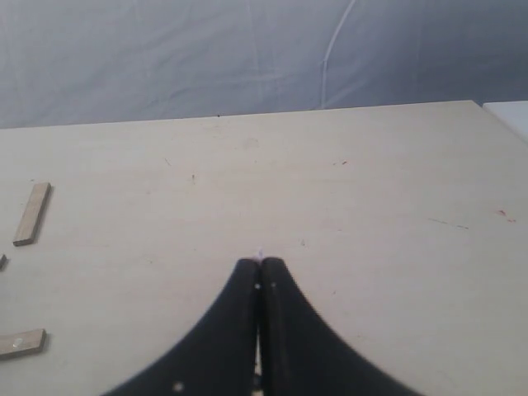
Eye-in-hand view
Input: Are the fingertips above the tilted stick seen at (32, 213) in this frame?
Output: No.
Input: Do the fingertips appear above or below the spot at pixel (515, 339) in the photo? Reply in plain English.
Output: The fingertips appear above the spot at pixel (515, 339) in the photo.
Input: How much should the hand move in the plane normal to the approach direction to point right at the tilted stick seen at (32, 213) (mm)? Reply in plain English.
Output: The alignment correction needed for the tilted stick seen at (32, 213) in the gripper's own frame is 264 mm left and 130 mm down.
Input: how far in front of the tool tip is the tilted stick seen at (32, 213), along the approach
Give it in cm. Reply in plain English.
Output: Along the gripper's pointing direction, the tilted stick seen at (32, 213) lies ahead of the fingertips by 33.7 cm.
